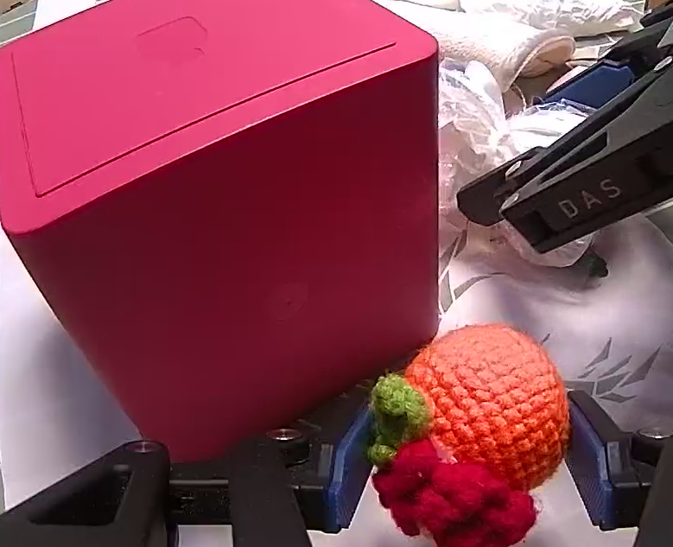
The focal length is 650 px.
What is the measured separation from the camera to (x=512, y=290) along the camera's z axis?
24.9 centimetres

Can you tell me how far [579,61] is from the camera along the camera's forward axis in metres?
0.361

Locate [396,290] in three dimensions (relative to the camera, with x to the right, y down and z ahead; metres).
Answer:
(0.019, 0.006, 0.210)

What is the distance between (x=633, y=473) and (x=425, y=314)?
0.134m

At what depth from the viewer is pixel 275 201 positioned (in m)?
0.160

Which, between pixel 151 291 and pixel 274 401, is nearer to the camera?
pixel 151 291

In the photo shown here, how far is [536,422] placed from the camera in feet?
0.395

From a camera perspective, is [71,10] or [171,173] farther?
[71,10]

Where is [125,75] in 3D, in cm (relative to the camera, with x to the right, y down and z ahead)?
(-6.0, -5.3, 16.7)

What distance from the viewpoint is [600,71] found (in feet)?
0.769

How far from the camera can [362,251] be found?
188 millimetres

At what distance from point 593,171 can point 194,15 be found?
129mm

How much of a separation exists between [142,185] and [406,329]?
0.118m

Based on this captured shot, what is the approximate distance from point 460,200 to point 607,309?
0.072 metres

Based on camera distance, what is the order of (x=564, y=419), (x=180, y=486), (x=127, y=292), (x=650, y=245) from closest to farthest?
(x=180, y=486)
(x=564, y=419)
(x=127, y=292)
(x=650, y=245)

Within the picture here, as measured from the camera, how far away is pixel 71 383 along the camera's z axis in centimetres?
24.7

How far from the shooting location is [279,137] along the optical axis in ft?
0.486

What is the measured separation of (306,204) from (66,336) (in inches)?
6.05

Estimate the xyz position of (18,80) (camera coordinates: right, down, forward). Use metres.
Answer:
(-0.101, -0.057, 0.177)

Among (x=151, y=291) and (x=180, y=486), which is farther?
(x=151, y=291)

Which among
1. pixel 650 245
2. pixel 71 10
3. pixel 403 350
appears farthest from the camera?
pixel 71 10

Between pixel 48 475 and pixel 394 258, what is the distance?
15.3 cm

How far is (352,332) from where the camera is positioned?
8.24 inches
